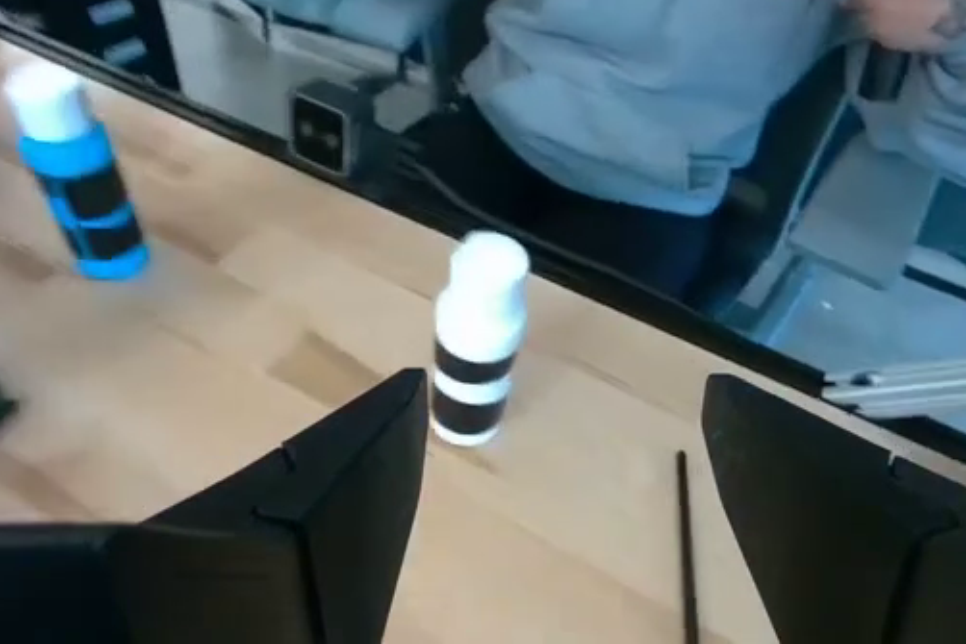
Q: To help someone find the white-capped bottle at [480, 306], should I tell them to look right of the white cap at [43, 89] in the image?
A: yes
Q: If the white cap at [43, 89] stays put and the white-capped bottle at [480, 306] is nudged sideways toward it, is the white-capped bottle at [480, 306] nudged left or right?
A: left
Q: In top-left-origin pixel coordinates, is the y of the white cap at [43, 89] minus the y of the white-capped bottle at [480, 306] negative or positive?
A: negative
